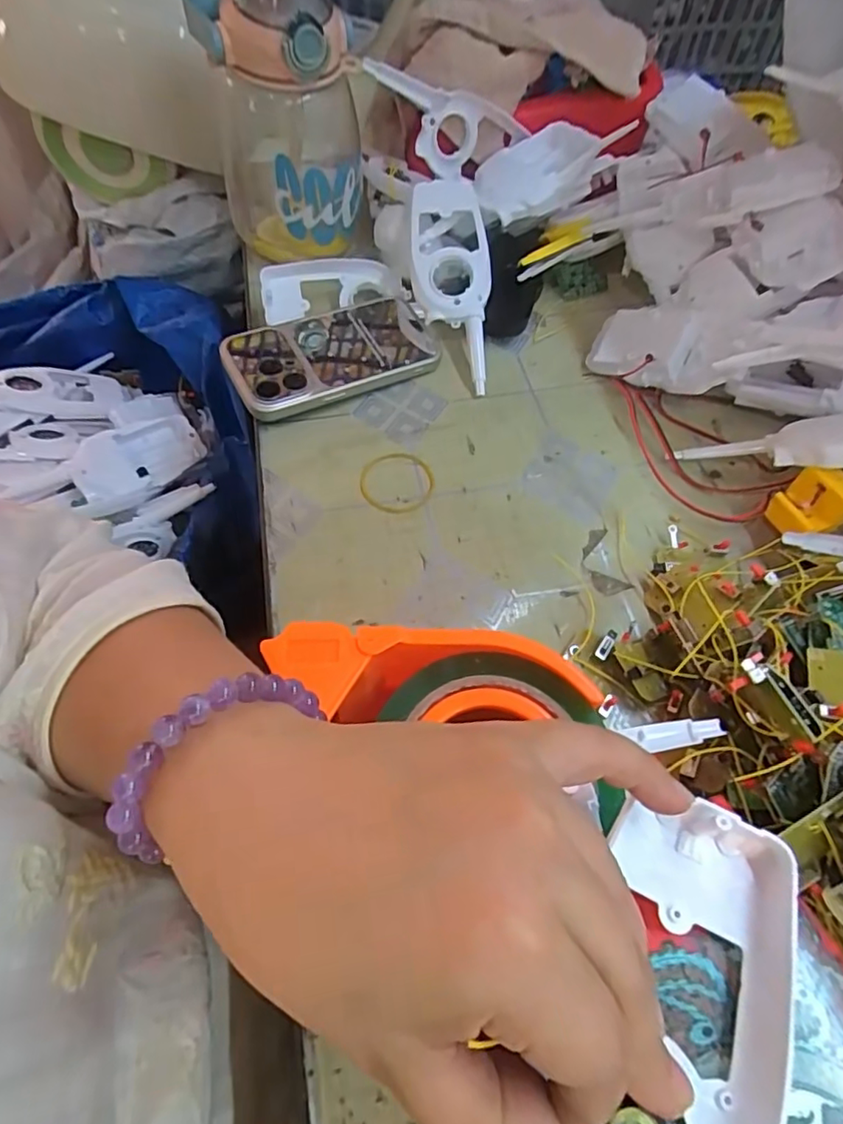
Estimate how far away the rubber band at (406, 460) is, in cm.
38.2
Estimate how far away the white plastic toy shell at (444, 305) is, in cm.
43.5
